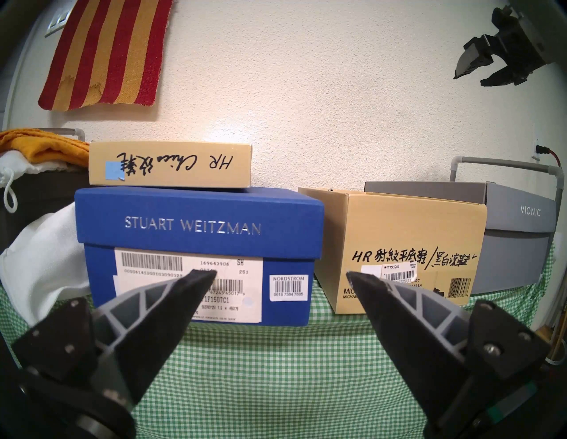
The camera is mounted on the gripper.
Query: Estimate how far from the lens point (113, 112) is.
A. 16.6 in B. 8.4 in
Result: A
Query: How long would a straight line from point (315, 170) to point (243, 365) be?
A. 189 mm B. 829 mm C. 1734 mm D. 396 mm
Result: D
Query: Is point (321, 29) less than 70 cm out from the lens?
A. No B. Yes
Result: B
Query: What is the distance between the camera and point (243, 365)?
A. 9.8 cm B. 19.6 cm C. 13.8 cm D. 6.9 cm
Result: B
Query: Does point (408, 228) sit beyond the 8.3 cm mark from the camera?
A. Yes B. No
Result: A
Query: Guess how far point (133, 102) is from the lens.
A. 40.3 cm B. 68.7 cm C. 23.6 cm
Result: A
